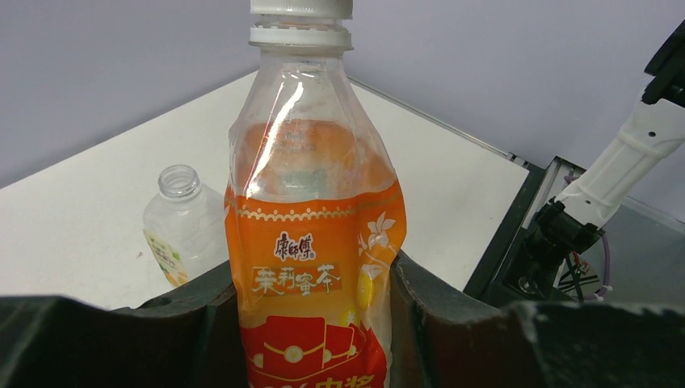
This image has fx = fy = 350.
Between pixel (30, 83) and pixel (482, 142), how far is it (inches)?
34.9 inches.
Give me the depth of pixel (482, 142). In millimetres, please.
842 millimetres.
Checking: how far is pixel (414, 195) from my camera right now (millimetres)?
677 millimetres.
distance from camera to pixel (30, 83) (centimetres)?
54.4 centimetres.
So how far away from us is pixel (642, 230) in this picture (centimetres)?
68.1 centimetres.
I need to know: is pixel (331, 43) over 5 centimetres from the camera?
Yes.
